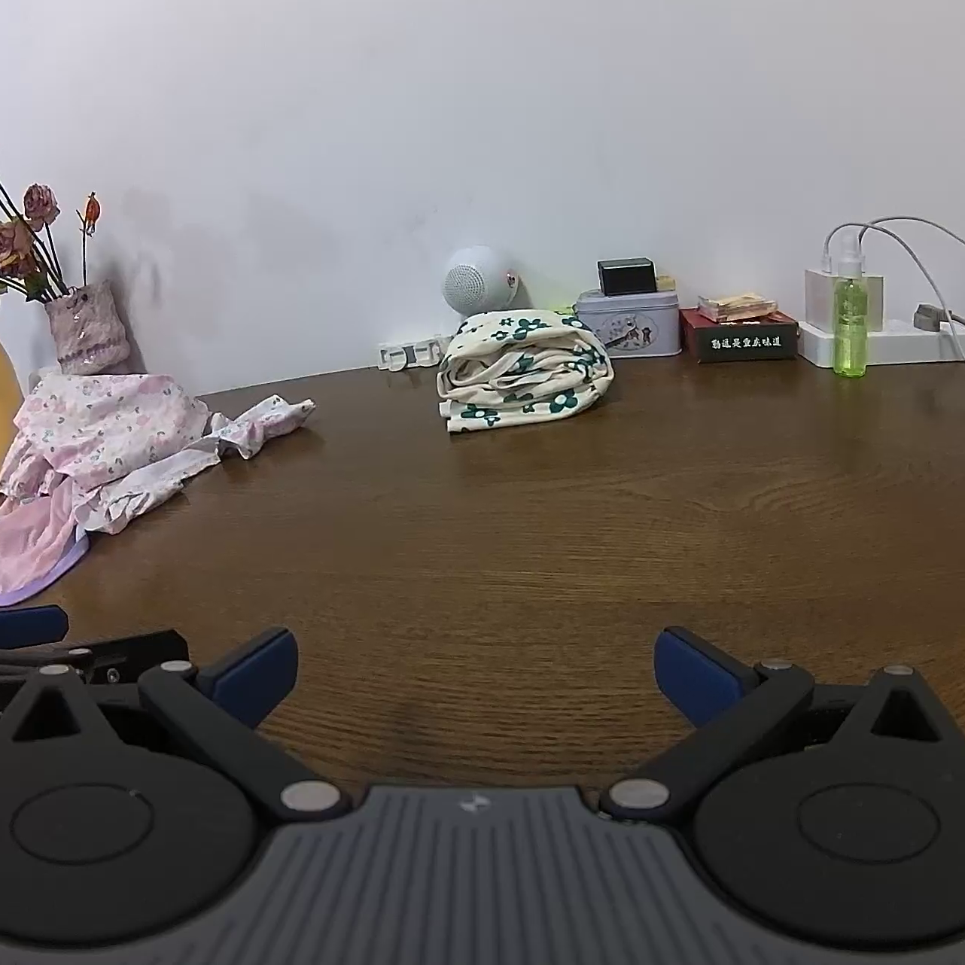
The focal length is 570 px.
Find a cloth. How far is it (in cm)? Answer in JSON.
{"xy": [525, 365], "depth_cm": 42.8}
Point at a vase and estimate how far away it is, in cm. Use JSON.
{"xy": [86, 327], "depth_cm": 72.4}
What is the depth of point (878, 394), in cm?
36.7
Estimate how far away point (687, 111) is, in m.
0.454
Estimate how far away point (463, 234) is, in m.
0.597
